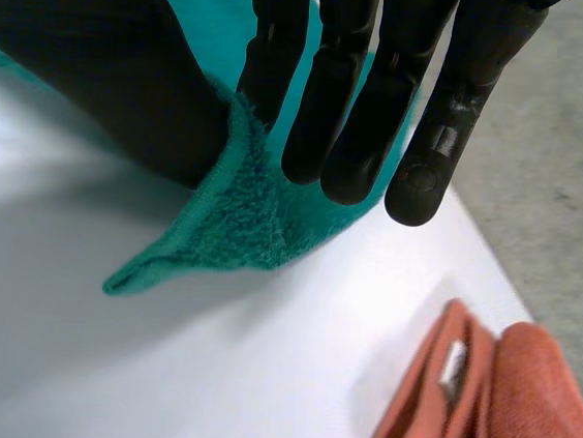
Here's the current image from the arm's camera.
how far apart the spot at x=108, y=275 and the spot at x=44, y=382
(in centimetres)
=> 4.1 cm
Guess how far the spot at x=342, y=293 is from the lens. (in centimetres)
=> 25.0 cm
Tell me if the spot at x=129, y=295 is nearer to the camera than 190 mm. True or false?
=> true
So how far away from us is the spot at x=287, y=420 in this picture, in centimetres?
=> 17.7 cm
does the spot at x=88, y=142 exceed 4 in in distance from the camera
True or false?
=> true
